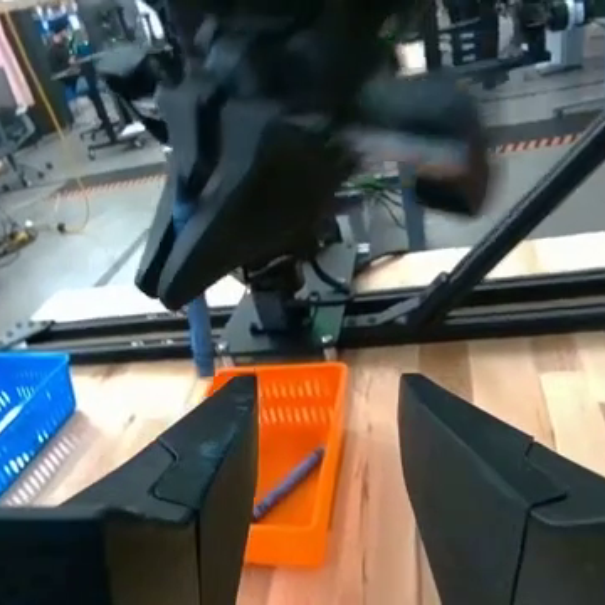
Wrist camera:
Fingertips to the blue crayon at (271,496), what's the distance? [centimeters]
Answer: 30.8
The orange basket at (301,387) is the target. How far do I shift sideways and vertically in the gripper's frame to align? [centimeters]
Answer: 0.3 to the right; 15.5 down
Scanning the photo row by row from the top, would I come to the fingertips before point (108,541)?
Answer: yes
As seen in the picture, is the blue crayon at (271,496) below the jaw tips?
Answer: yes
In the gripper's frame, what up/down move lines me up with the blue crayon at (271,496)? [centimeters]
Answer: 20.8 down
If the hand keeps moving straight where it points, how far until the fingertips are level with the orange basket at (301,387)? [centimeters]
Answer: 29.4
